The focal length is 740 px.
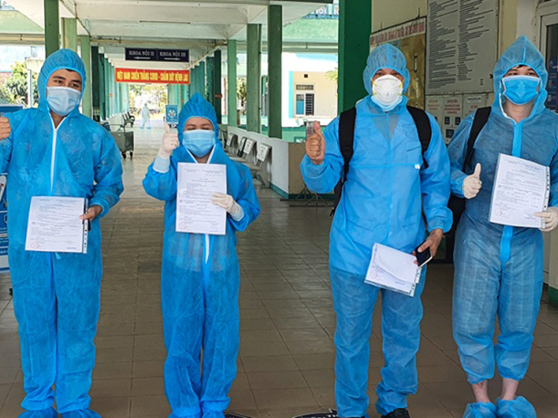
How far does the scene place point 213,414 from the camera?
3575mm

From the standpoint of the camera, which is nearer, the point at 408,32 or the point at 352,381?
the point at 352,381

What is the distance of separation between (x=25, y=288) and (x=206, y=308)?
0.86 meters

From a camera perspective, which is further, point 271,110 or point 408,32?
point 271,110

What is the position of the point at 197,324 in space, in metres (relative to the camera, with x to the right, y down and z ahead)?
(-0.39, 0.55, 3.54)

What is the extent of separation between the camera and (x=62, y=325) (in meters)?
3.56

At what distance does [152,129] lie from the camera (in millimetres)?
44570

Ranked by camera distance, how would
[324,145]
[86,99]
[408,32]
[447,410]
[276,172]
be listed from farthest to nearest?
[86,99]
[276,172]
[408,32]
[447,410]
[324,145]

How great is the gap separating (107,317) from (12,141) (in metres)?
2.52

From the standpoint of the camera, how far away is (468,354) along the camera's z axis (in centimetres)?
363

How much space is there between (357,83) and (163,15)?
10463 mm

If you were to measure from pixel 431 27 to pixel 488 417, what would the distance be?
500 centimetres

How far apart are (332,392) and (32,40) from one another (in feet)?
82.2

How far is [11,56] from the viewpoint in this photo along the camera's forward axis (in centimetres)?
4370

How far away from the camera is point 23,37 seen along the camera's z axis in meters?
26.0

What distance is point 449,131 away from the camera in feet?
24.4

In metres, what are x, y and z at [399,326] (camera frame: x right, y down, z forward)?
(0.58, 0.56, 3.52)

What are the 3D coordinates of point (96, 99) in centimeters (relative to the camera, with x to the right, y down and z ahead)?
(-656, -395, 2643)

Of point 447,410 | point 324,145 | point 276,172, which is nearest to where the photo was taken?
point 324,145

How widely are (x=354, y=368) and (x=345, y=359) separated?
62 mm

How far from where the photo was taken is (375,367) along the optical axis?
182 inches

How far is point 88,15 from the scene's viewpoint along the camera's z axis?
1916 centimetres

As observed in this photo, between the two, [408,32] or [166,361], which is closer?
[166,361]
